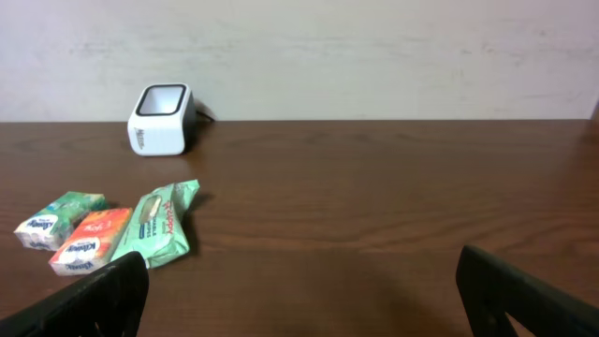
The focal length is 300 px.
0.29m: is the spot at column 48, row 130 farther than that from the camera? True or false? true
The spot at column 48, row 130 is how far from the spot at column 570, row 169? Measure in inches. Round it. 36in
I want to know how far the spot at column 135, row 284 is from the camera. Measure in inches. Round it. 3in
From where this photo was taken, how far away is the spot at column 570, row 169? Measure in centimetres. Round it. 42cm
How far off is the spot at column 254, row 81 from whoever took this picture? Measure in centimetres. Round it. 57cm
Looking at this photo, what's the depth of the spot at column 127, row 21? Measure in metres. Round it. 0.52m
